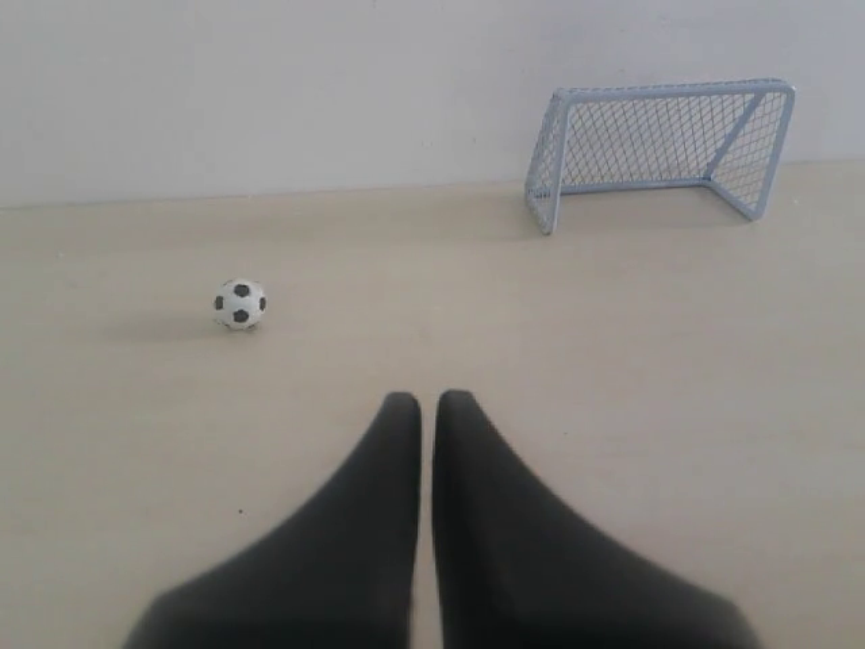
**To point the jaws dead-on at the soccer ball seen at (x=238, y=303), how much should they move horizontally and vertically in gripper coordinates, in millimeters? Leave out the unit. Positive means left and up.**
(137, -99)

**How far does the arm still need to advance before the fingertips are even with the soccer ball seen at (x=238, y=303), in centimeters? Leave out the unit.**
33.8

